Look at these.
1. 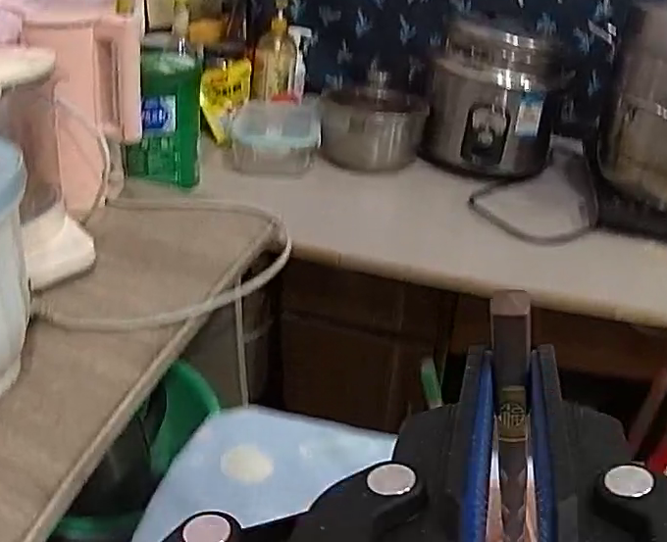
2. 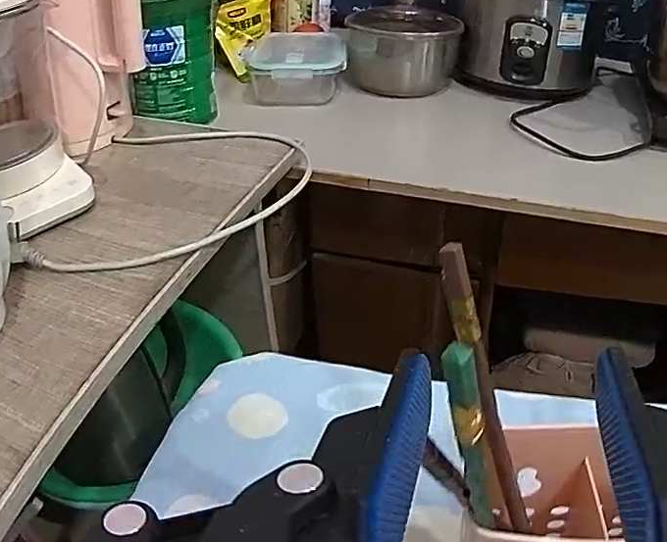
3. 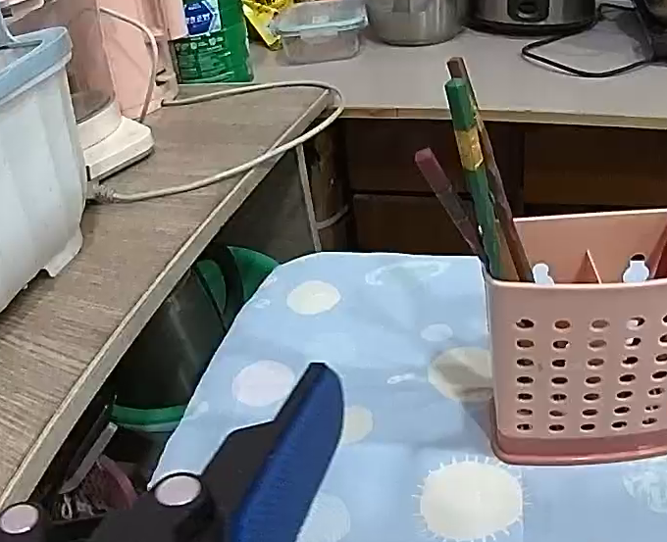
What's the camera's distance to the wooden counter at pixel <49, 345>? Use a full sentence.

The range from the camera to the wooden counter at pixel <49, 345> is 16.8 in.

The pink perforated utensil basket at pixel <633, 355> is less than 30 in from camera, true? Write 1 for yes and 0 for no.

1

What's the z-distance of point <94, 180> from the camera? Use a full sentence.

Point <94, 180> appears at a camera distance of 23.1 in.

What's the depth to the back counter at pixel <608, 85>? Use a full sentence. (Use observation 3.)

The range from the camera to the back counter at pixel <608, 85> is 28.9 in.

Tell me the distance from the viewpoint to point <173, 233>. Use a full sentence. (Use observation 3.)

The z-distance from the camera to point <173, 233> is 20.8 in.

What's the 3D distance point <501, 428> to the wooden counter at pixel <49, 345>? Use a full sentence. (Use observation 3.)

The wooden counter at pixel <49, 345> lies at a distance from point <501, 428> of about 13.1 in.

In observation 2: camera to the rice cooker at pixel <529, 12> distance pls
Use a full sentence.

The distance between the lens and the rice cooker at pixel <529, 12> is 31.5 in.

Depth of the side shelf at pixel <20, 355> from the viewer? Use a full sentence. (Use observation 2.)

The distance from the camera to the side shelf at pixel <20, 355> is 16.5 in.

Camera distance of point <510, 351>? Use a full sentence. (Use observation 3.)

Relative to the camera, point <510, 351> sits at a depth of 12.0 in.

